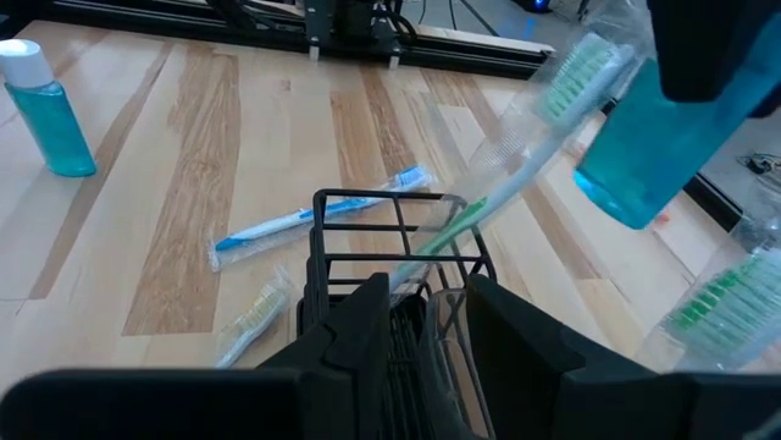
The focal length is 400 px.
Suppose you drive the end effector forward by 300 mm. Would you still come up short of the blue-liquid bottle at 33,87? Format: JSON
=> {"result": false}
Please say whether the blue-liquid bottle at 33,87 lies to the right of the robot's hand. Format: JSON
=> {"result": false}
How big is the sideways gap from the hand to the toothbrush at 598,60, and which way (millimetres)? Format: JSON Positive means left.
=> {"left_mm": -50}
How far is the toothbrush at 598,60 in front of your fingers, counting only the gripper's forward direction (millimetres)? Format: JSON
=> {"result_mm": 29}
